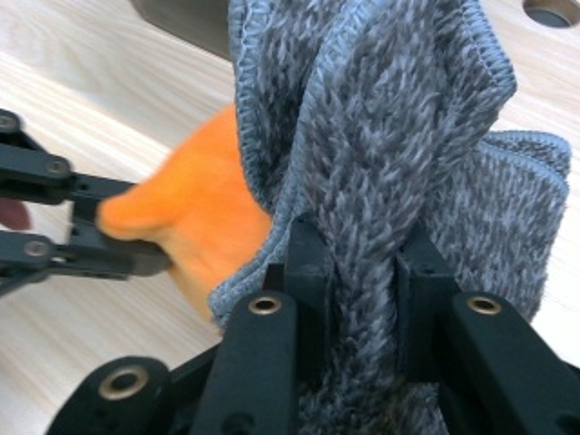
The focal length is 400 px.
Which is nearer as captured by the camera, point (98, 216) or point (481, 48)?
point (481, 48)

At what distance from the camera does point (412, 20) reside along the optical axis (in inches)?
2.81

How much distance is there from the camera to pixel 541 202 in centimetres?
9.3

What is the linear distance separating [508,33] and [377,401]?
0.34 metres

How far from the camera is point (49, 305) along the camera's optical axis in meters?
0.23

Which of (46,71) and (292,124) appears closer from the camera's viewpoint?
(292,124)

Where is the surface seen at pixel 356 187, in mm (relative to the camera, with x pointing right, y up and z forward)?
(13, 6, 78)

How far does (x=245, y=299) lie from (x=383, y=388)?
0.04 metres

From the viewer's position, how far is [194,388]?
69 mm

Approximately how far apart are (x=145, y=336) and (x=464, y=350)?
194 mm

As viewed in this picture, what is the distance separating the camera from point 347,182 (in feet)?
0.26

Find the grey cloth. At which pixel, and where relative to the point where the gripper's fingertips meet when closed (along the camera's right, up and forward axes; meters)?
[388,116], offset (0.002, 0.026, -0.037)

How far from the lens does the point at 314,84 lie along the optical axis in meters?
0.08

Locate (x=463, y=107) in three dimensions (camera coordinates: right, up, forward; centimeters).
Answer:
(3.7, 2.3, 8.1)

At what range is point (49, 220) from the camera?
0.845 ft

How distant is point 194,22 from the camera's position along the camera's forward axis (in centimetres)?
30.0

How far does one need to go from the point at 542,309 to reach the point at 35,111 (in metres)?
0.36
